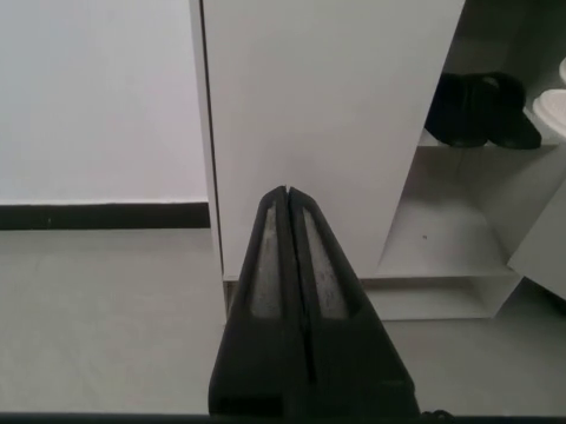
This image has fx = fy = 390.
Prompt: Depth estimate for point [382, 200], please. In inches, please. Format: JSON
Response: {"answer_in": 20.9}

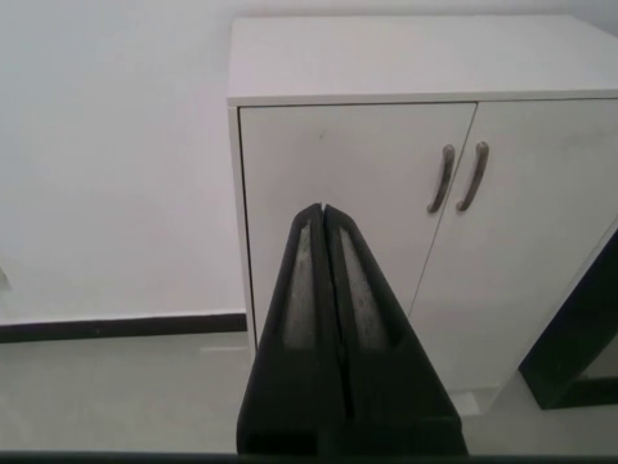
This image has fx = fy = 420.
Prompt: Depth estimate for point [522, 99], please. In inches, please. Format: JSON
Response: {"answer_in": 17.4}

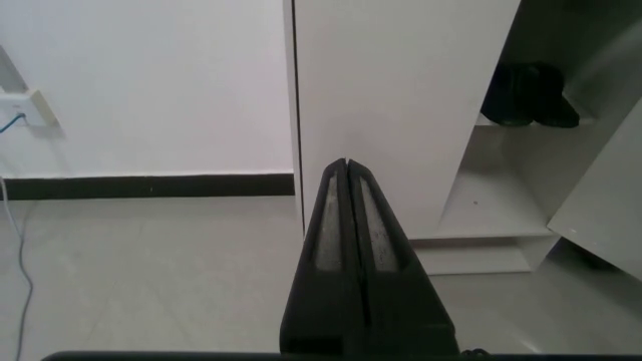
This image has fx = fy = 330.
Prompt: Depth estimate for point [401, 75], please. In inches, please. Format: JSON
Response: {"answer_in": 15.7}

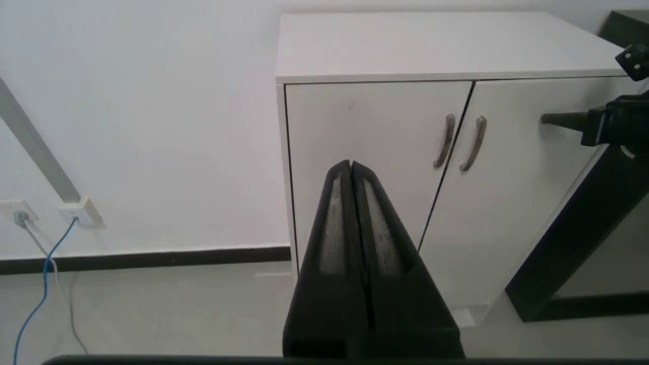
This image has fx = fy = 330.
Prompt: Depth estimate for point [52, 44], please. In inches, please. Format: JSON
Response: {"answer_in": 24.0}

